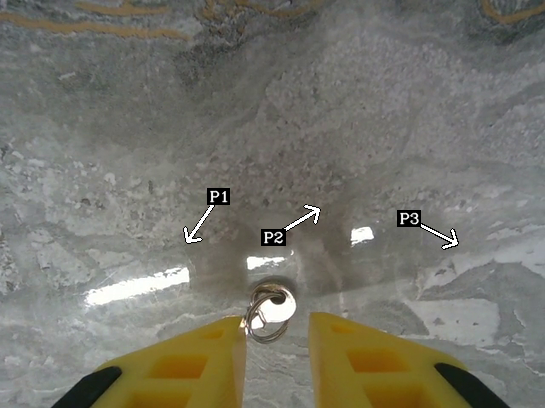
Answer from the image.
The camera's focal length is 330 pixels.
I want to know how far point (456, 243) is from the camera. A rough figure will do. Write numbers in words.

Ten centimetres

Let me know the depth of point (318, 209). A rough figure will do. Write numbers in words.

Nine centimetres

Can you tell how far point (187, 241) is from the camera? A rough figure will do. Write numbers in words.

Ten centimetres

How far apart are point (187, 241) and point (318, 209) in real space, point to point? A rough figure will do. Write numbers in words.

Four centimetres

